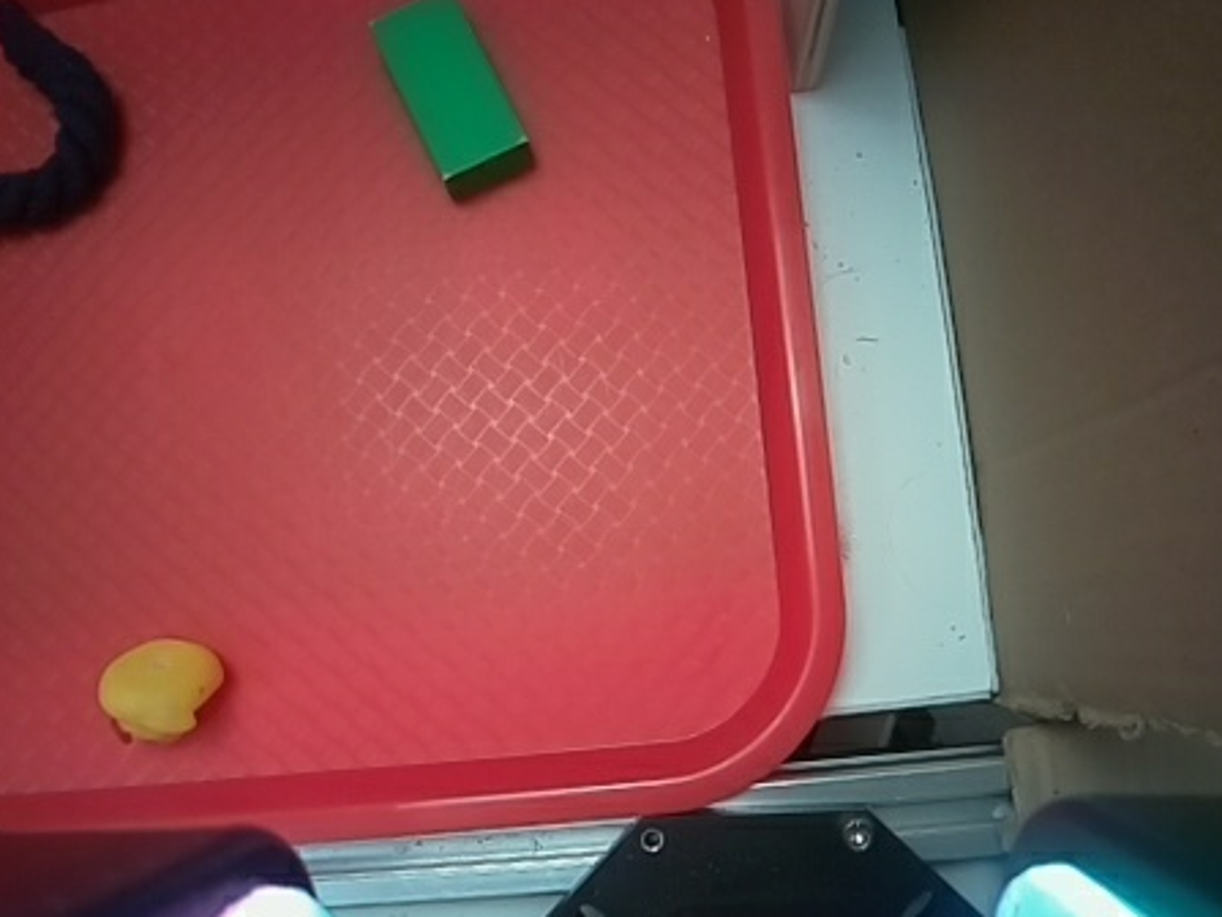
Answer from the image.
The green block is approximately 0.03 m in width.
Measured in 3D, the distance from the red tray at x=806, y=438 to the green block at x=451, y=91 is 0.16 m.
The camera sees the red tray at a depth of 0.27 m.
